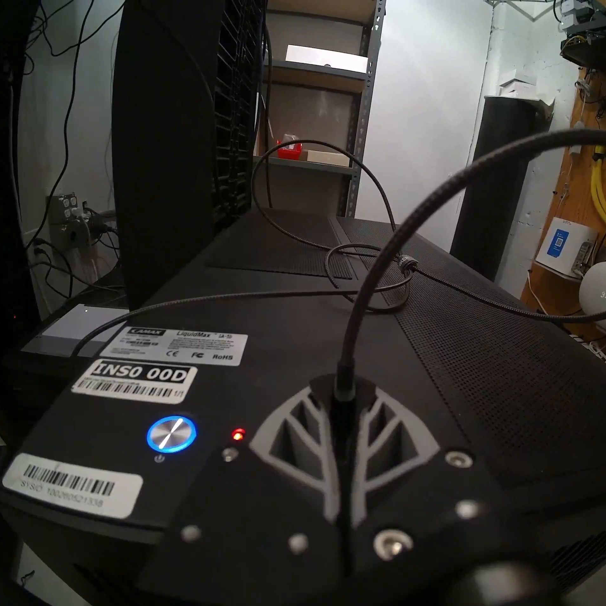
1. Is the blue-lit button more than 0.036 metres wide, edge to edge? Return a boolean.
False
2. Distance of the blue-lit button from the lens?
Approximately 0.106 metres.
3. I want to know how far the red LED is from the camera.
Somewhere near 0.112 metres.
